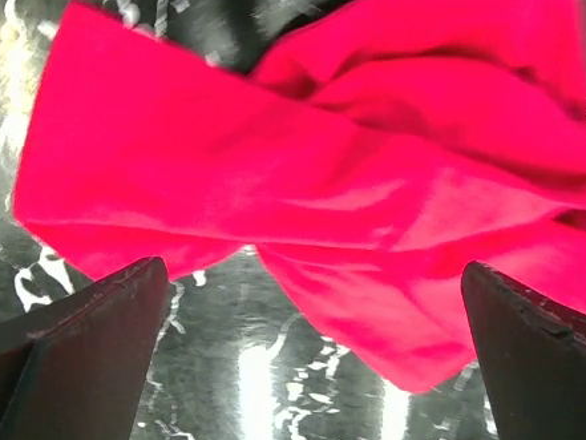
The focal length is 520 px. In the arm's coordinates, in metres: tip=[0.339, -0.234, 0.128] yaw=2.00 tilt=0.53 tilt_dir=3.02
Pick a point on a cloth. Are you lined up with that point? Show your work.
Cloth: pixel (412, 138)
Spot straight below the gripper: (257, 167)
Offset right in the image: about 0.061 m
Offset up in the image: about 0.016 m
Image right, in the arm's axes = (cos(yaw), sin(yaw)) = (cos(2.00), sin(2.00)) = (-0.416, 0.909)
Image up, in the arm's axes = (-sin(yaw), cos(yaw)) = (-0.909, -0.416)
Move = offset right * image right + offset up * image up = 0.061 * (-0.416, 0.909) + 0.016 * (-0.909, -0.416) = (-0.040, 0.049) m
New position = tip + move = (0.339, -0.234) + (-0.040, 0.049) = (0.299, -0.185) m
Length of the move = sqrt((-0.040)^2 + 0.049^2) = 0.063 m
Lined up (within 0.02 m)? 0.063 >= 0.02, so no
